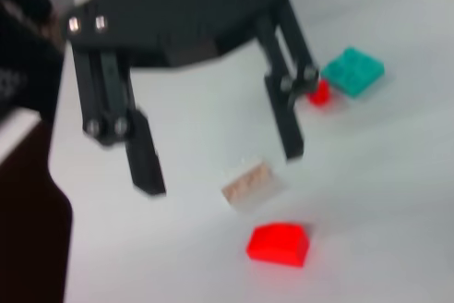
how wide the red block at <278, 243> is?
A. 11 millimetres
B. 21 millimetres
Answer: B
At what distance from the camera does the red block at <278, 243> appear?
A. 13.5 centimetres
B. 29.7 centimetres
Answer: B
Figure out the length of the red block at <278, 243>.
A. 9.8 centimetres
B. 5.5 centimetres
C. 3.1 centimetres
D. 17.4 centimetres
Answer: C
